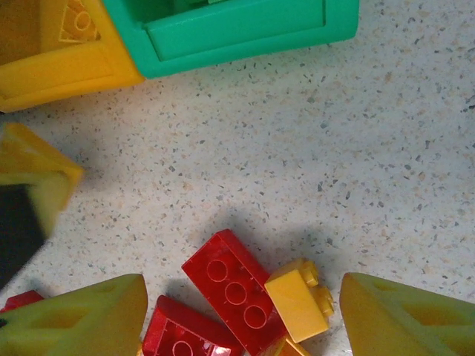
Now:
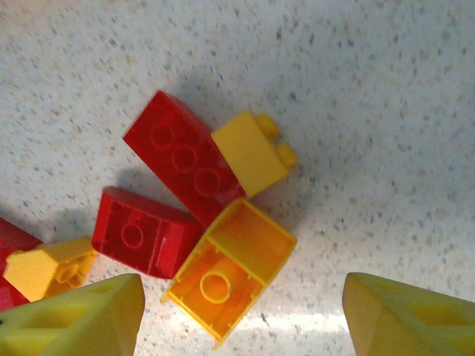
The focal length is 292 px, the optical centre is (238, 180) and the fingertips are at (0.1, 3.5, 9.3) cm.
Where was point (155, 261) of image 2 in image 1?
out of view
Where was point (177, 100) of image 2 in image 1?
[230, 235]
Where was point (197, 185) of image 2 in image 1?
[245, 318]
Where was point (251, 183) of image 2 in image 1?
[298, 332]
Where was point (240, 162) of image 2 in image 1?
[289, 315]
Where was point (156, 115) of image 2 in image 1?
[213, 252]
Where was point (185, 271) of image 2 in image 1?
out of view
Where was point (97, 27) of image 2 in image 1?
[159, 154]
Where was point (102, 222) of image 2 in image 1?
[155, 334]
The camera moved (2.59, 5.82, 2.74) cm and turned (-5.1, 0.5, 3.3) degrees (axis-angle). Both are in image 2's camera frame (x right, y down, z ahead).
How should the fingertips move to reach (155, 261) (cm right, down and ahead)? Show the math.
Match in image 1: out of view, so can't triangulate
Depth by eye ~ 14.7 cm
Right of the camera = (x - centre x) * depth / focal length = (155 - 238) * 14.7 / 292 = -4.2 cm
Down from the camera = (y - centre y) * depth / focal length = (261 - 180) * 14.7 / 292 = 4.1 cm
Offset = (right, down, depth) - fingertips = (-4.2, 4.1, 14.7) - (0.1, 3.5, 9.3) = (-4.3, 0.6, 5.4) cm
Would closing now pinch that exact spot? no
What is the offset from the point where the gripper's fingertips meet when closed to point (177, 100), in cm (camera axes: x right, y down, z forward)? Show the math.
Match in image 1: (230, 235)
Lens distortion: small
With the camera's turn undone = (230, 235) rotated by (5.1, -0.5, -3.3) degrees = (230, 209)
Shift in y = 209 - 100 = 109 px
Pixels from centre = 209 - 180 = 29 px
Depth = (focal length * move down - pixels from centre * move ahead) / shift = (292 * 5.82 - 29 * 2.74) / 109 = (1699.44 - 79.46) / 109 = 1619.98 / 109 = 14.9 cm
Right of the camera = (x - centre x) * depth / focal length = (177 - 238) * 14.9 / 292 = -3.1 cm
Down from the camera = (y - centre y) * depth / focal length = (100 - 180) * 14.9 / 292 = -4.1 cm
Offset = (right, down, depth) - fingertips = (-3.1, -4.1, 14.9) - (0.1, 3.5, 9.3) = (-3.2, -7.6, 5.6) cm
Would closing now pinch that exact spot? no
